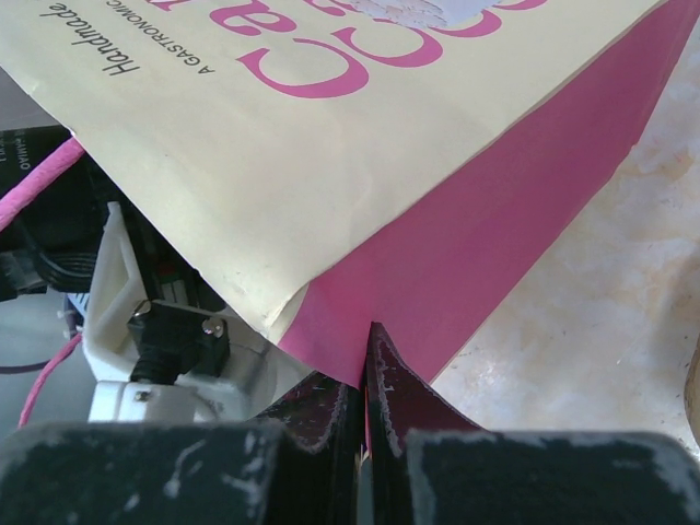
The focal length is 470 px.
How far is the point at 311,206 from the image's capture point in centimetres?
10.8

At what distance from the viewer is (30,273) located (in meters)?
0.172

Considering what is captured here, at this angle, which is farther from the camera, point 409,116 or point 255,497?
point 409,116

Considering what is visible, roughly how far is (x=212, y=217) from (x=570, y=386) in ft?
0.883

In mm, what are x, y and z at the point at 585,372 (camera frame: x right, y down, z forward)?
(149, 69, 288)

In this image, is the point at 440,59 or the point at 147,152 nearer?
the point at 147,152

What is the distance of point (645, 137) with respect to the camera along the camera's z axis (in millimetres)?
280

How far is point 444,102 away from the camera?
135 mm

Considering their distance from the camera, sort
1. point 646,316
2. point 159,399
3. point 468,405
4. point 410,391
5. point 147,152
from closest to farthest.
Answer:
point 410,391 < point 147,152 < point 159,399 < point 646,316 < point 468,405

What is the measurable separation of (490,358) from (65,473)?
12.38 inches

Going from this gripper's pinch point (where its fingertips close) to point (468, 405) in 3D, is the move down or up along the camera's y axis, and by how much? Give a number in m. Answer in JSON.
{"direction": "down", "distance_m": 0.078}

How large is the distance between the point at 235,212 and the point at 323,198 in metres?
0.020

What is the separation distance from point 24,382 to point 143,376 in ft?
1.939

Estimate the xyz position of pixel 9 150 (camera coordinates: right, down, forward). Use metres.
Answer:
(-0.115, -0.038, 0.166)

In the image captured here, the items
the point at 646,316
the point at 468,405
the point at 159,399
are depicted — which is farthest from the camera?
the point at 468,405

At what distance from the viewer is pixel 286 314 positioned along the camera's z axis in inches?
3.73

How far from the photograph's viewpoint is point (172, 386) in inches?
5.69

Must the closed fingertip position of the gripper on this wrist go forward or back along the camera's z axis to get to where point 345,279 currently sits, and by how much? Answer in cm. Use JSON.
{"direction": "back", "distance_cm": 4.2}

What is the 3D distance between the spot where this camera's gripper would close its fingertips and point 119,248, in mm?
91

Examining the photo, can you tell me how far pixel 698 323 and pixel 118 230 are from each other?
11.76 inches

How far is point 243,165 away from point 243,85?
0.033 meters

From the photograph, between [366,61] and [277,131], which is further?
[366,61]

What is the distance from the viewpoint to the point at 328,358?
10.9 centimetres

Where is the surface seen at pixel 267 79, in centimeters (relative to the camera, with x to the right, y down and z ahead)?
(-2.3, -5.2, 13.6)

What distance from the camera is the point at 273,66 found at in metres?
0.141

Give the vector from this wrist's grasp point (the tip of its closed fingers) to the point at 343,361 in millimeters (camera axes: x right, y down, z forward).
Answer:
(-6, 1, -43)

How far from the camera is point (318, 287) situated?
100mm
